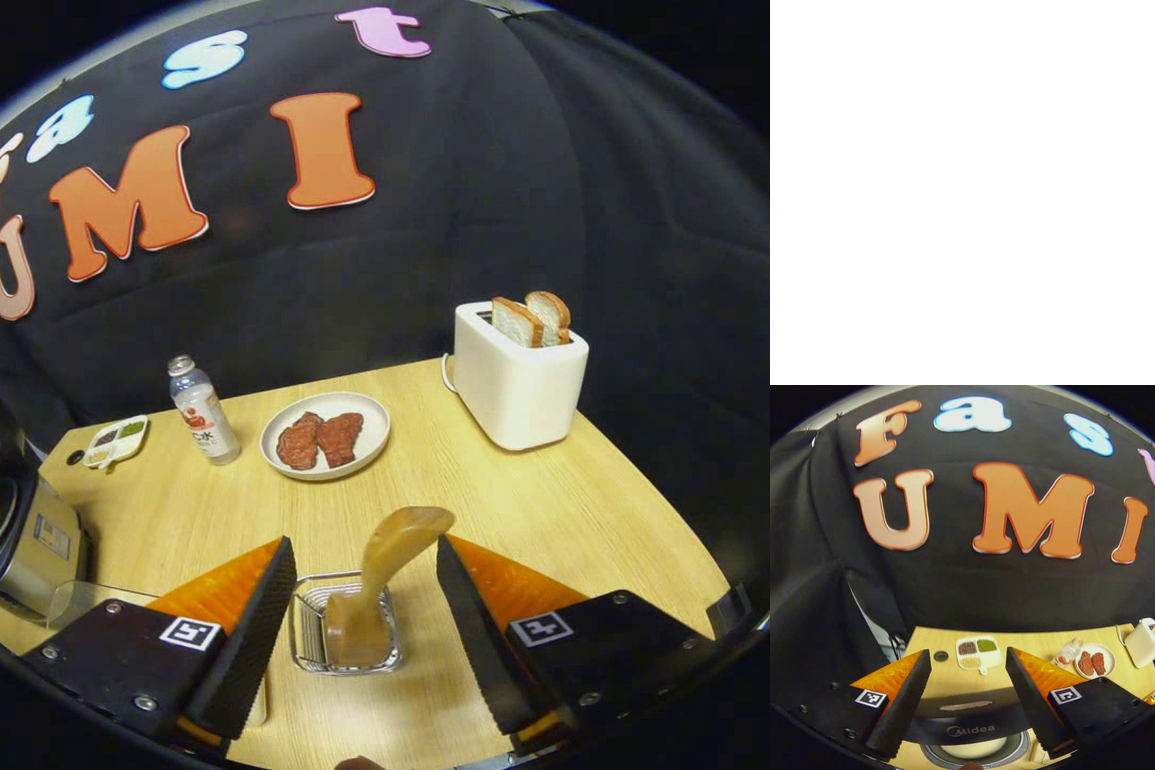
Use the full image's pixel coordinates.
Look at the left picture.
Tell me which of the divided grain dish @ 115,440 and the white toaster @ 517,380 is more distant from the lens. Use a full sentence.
Between the white toaster @ 517,380 and the divided grain dish @ 115,440, the one that lies farther from the camera is the divided grain dish.
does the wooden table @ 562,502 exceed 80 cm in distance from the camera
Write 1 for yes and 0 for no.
0
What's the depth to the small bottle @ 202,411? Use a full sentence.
The small bottle @ 202,411 appears at a camera distance of 43.2 cm.
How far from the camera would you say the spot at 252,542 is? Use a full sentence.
The depth at the spot at 252,542 is 34.5 cm.
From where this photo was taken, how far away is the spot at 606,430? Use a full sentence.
The distance between the lens and the spot at 606,430 is 74.7 cm.
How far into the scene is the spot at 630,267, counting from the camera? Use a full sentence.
The range from the camera to the spot at 630,267 is 55.8 cm.
